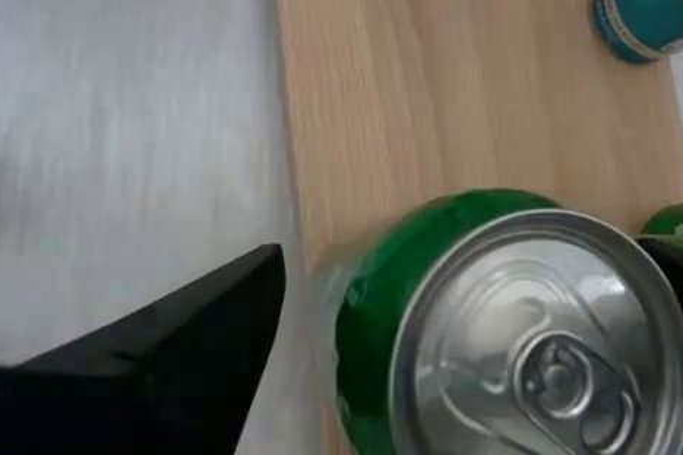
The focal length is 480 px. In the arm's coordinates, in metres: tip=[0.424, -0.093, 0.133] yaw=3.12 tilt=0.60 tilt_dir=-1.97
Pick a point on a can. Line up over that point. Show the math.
Can: at (506, 350)
Spot straight below the gripper: (458, 273)
Offset right in the picture: about -0.004 m
Offset up in the picture: about -0.013 m
Picture right, in the arm's axes = (cos(yaw), sin(yaw)) = (cos(3.12), sin(3.12)) = (-1.000, 0.022)
Picture up, in the arm's axes = (-sin(yaw), cos(yaw)) = (-0.022, -1.000)
Move = offset right * picture right + offset up * picture up = -0.004 * (-1.000, 0.022) + (-0.013) * (-0.022, -1.000) = (0.004, 0.013) m
New position = tip + move = (0.424, -0.093) + (0.004, 0.013) = (0.428, -0.080) m
Distance to move = sqrt(0.004^2 + 0.013^2) = 0.014 m
Lined up to begin with (within 0.02 m)? 0.014 < 0.02, so yes
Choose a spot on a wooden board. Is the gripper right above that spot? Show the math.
Wooden board: at (461, 89)
Spot straight below the gripper: (458, 273)
Offset right in the picture: about 0.032 m
Offset up in the picture: about 0.083 m
Picture right, in the arm's axes = (cos(yaw), sin(yaw)) = (cos(3.12), sin(3.12)) = (-1.000, 0.022)
Picture up, in the arm's axes = (-sin(yaw), cos(yaw)) = (-0.022, -1.000)
Move = offset right * picture right + offset up * picture up = 0.032 * (-1.000, 0.022) + 0.083 * (-0.022, -1.000) = (-0.034, -0.082) m
New position = tip + move = (0.424, -0.093) + (-0.034, -0.082) = (0.390, -0.175) m
Distance to move = sqrt((-0.034)^2 + (-0.082)^2) = 0.089 m
Lined up (within 0.02 m)? 0.089 >= 0.02, so no
